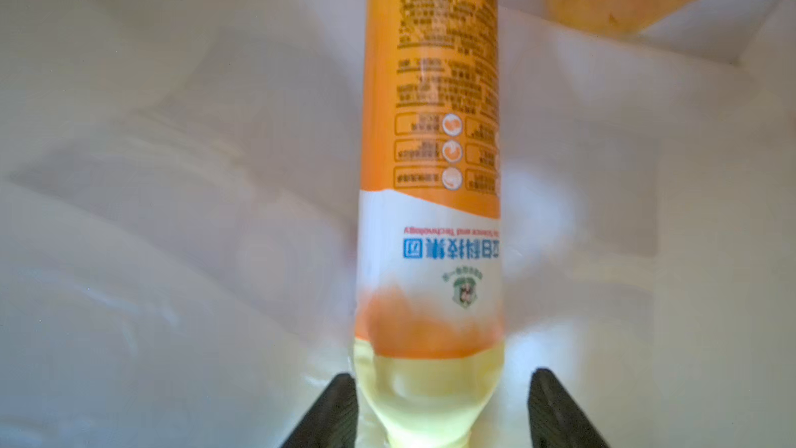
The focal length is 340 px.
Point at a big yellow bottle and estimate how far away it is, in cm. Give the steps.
Pixel: (429, 11)
Edge pixels: (360, 198), (499, 198)
Apparent size = 499 - 360 = 139 px
Actual size ≈ 4.9 cm
Depth = focal length · actual size / apparent size = 340 · 4.9 / 139 = 12.0 cm
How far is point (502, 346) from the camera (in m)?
0.115
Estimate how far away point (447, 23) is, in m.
0.113
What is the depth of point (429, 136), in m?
0.110
